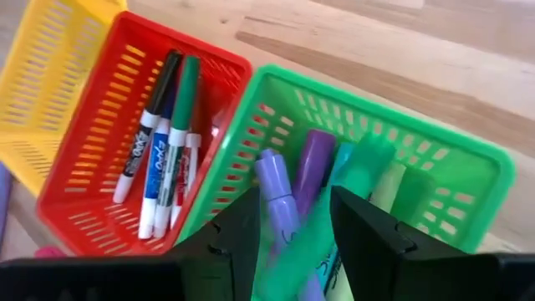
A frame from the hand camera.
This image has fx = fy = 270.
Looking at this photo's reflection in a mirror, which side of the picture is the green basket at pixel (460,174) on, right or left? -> left
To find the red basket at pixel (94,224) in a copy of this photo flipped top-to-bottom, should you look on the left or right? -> left
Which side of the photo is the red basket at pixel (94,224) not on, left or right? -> right
